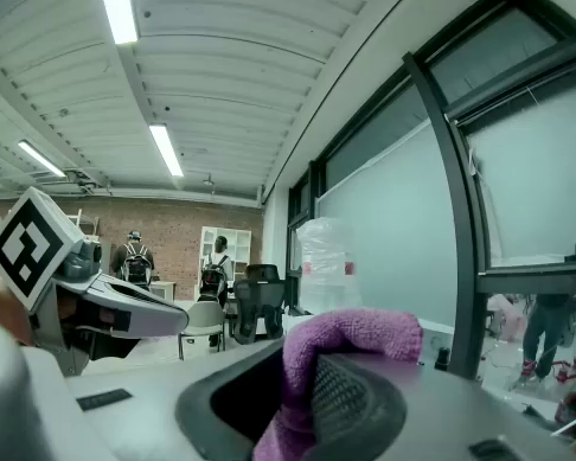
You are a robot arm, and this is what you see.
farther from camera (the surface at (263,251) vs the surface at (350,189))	surface at (263,251)
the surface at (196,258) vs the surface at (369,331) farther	surface at (196,258)
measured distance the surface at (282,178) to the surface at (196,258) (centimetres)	233
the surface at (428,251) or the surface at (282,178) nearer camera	surface at (428,251)
